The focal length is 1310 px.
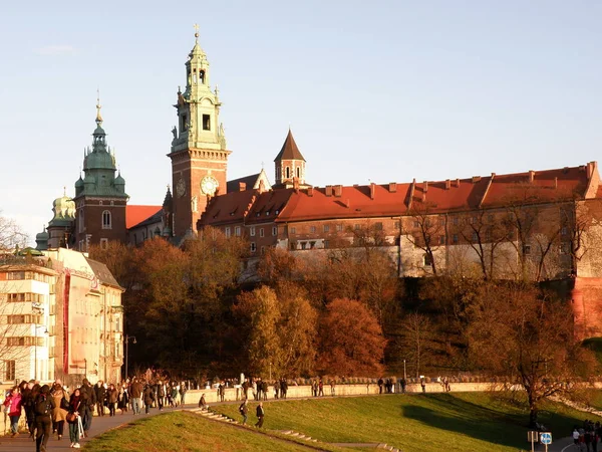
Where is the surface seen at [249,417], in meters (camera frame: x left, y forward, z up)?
(2.31, 58.72, -8.54)

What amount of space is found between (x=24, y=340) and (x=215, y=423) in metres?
29.5

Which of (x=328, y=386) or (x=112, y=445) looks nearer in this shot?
(x=112, y=445)

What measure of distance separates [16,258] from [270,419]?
2009 centimetres

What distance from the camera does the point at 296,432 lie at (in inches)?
2195

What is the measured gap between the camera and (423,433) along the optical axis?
67312mm

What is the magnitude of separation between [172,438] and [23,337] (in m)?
37.5

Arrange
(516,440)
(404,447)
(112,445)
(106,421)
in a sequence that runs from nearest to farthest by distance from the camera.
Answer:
1. (112,445)
2. (106,421)
3. (404,447)
4. (516,440)

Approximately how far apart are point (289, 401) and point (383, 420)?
5.58 meters

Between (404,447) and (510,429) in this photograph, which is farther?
(510,429)

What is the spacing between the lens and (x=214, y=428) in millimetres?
46438

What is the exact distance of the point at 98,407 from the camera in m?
48.1

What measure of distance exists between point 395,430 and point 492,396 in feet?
50.0

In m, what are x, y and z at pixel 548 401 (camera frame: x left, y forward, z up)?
(-14.93, 79.31, -10.57)

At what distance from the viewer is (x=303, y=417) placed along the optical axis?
63938 millimetres

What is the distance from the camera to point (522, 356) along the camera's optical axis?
77.7m

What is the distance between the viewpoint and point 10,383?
71188 millimetres

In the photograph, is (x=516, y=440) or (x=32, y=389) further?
(x=516, y=440)

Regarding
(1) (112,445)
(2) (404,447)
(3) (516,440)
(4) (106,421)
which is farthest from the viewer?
(3) (516,440)

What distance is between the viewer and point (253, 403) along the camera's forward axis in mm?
65500

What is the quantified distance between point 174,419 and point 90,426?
5.18 metres

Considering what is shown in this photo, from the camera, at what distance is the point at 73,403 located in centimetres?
3609

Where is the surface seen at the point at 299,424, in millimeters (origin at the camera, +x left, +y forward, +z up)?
(69, 60531, -9128)
